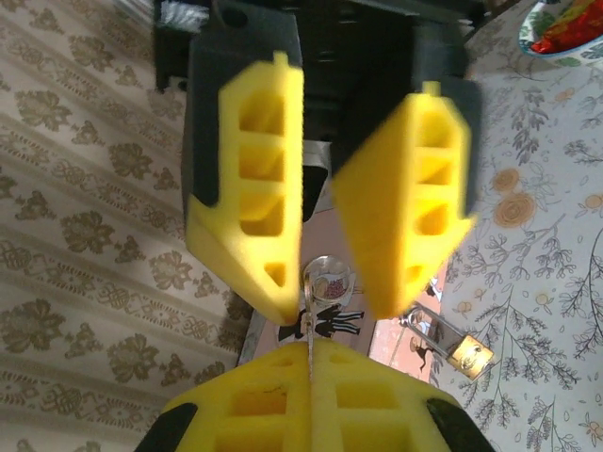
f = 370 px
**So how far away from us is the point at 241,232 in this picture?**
About 8.3 cm

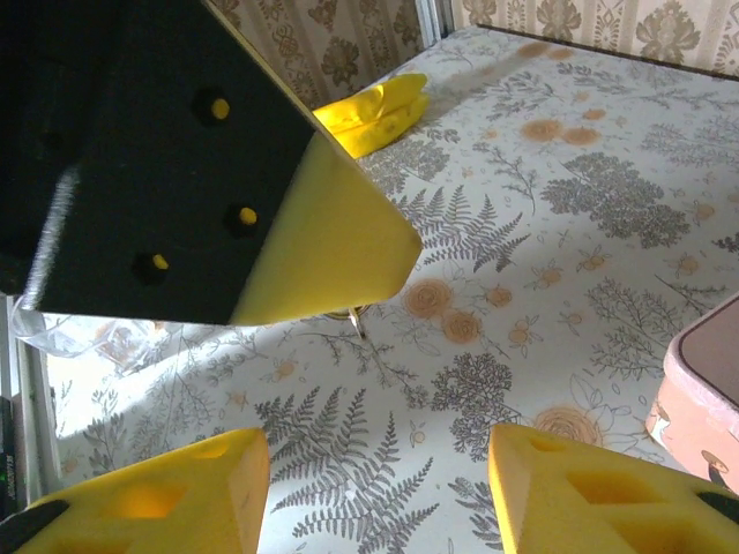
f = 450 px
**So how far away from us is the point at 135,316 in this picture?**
About 7.4 cm

